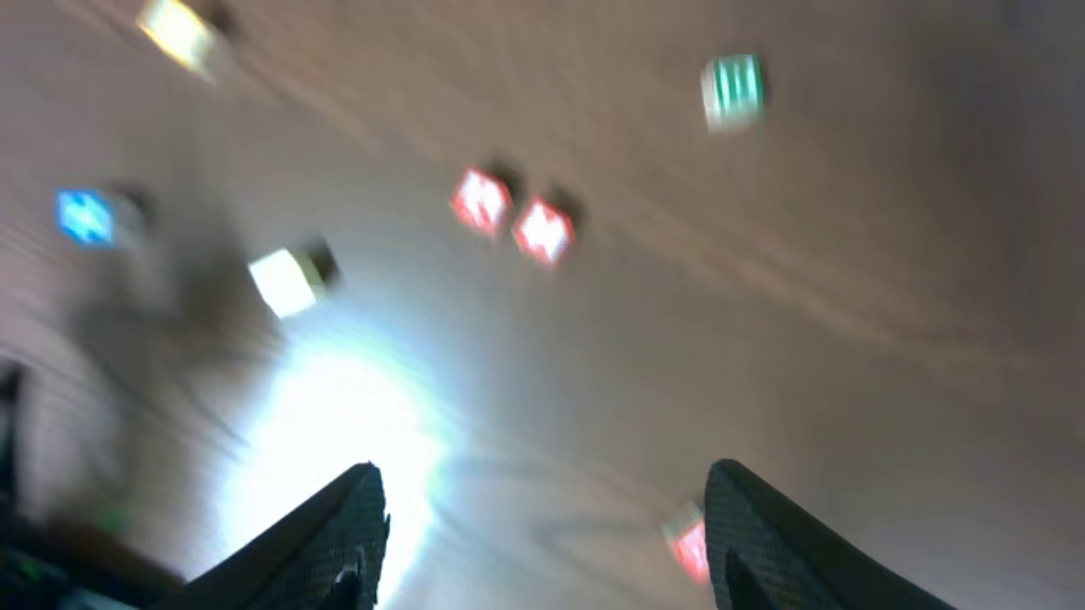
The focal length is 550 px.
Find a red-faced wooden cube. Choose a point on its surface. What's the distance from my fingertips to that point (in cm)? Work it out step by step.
Where the fingertips would meet: pixel (536, 504), depth ≈ 9.5 cm
Red-faced wooden cube: pixel (545, 226), depth ≈ 37.4 cm
Forward = object depth − fingertip depth = 37.4 − 9.5 = 27.9 cm
Right of the fingertips ≈ 0.5 cm
Down from the fingertips ≈ -8.7 cm
Total distance = √(forward² + right² + down²) = √(27.9² + 0.5² + (-8.7)²) = 29.2 cm
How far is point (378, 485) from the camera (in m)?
0.095
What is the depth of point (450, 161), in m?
0.400
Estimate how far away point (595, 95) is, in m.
0.395
